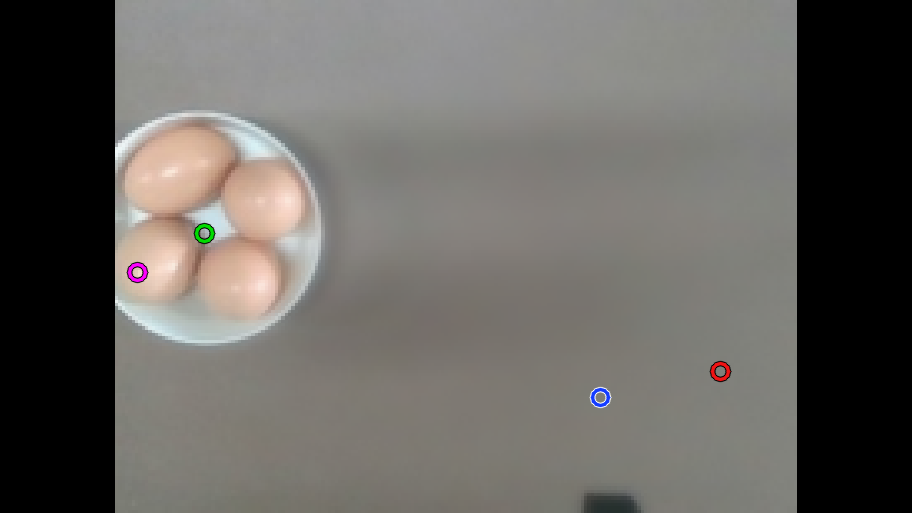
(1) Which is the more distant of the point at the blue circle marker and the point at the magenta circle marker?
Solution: point at the blue circle marker
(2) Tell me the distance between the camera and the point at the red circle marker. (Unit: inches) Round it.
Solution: 23
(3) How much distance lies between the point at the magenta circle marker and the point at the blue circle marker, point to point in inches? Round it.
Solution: 10
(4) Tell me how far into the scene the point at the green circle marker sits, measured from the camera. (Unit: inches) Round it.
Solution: 21
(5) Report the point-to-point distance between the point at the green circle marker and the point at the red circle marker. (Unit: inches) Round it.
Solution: 11
